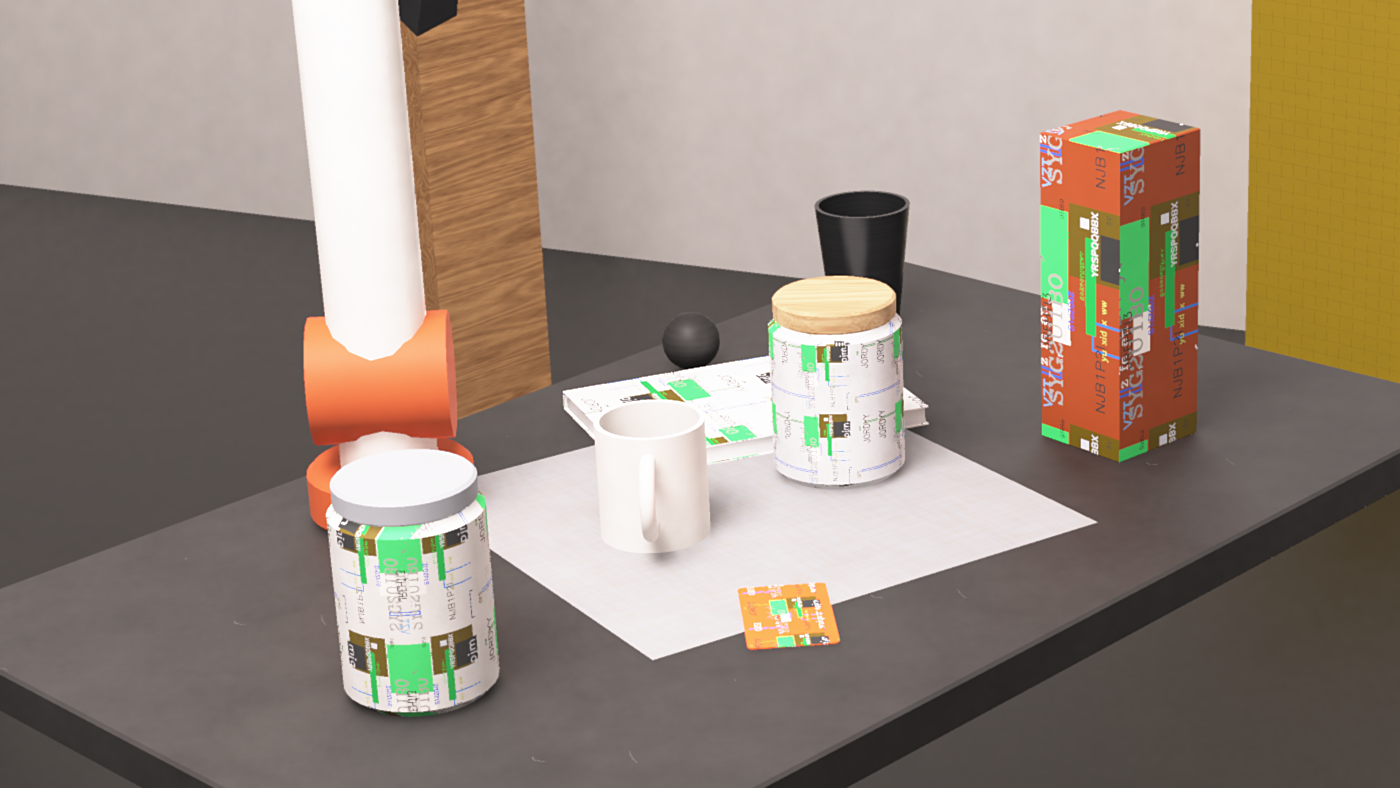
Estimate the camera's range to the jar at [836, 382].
1.85 meters.
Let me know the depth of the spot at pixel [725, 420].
1.97 meters.
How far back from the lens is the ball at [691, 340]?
2.09 meters.
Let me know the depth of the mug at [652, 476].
1.75 meters.
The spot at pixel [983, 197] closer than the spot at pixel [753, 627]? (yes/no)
No.
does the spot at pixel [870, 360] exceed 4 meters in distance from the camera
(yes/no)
No.
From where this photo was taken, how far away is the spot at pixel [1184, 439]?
1.93 meters.
